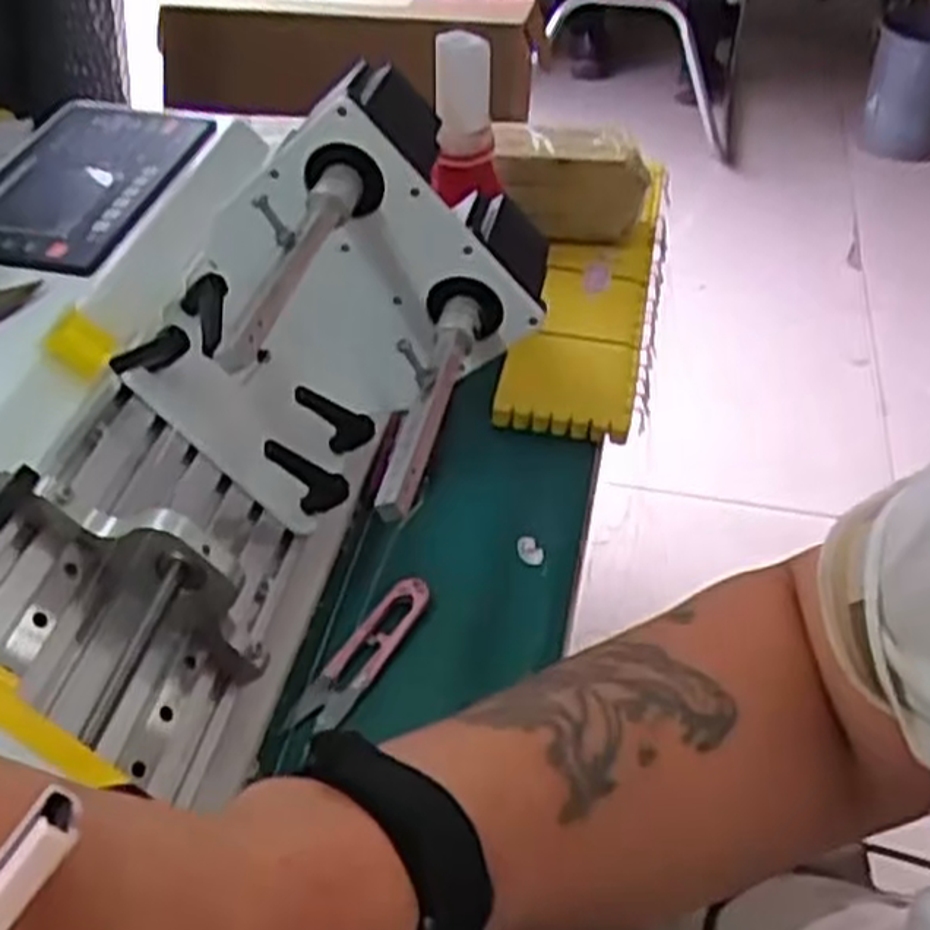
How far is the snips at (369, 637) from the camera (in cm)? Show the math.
Edge pixels: (416, 577), (294, 729)
True size ≈ 9.2 cm
Apparent size = √((416 − 294)² + (729 − 577)²) = 195 px
Focal length ≈ 1090 px
Depth = focal length × true size ÷ apparent size = 1090 × 9.2 ÷ 195 = 51.4 cm
